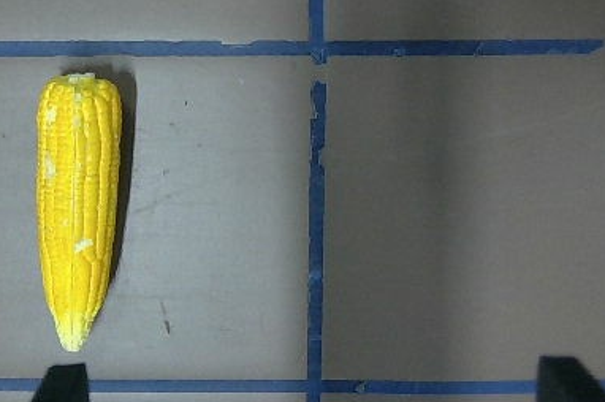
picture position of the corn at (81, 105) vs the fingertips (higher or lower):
higher
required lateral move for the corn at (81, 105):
left
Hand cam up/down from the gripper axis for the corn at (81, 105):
up
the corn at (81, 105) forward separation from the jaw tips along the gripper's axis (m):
0.281
